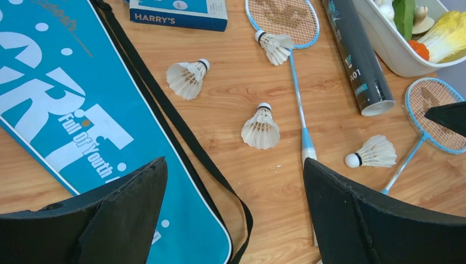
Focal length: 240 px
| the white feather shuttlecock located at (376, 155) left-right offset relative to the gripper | 25.7 centimeters right |
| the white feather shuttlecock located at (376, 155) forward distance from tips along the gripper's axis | 16.4 centimeters |
